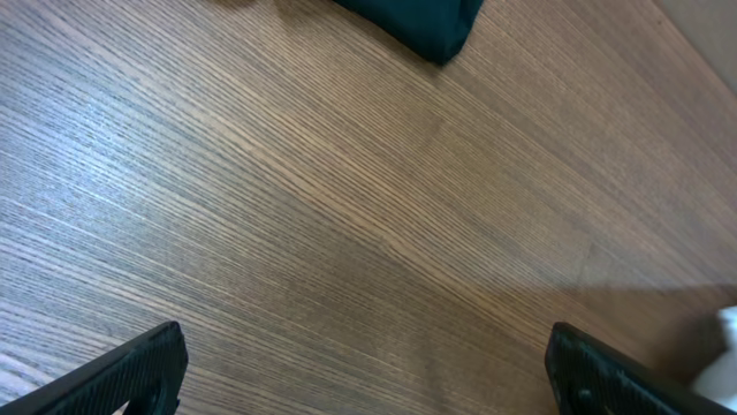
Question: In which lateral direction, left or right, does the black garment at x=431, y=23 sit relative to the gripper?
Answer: Right.

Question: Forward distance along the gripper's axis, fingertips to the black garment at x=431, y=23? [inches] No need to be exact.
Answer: Around 7 inches.

